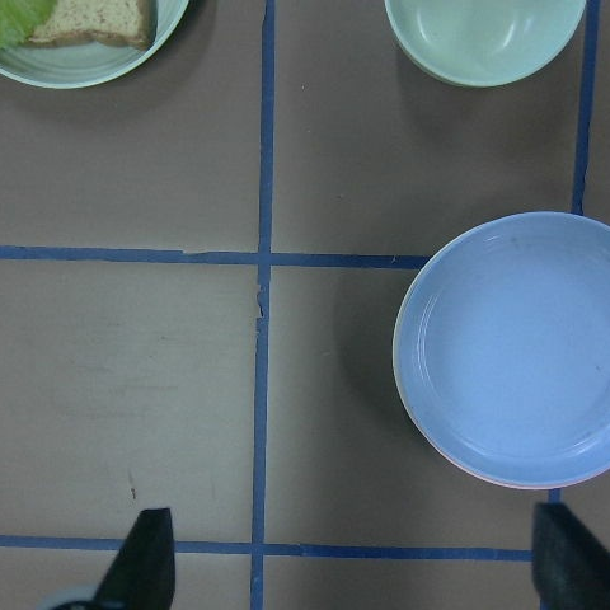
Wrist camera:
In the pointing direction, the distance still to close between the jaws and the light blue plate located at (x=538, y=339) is 12 inches.
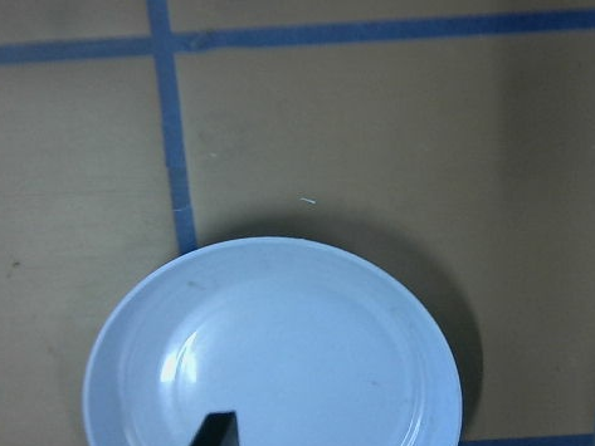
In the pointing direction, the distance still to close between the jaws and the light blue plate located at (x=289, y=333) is 6 inches.
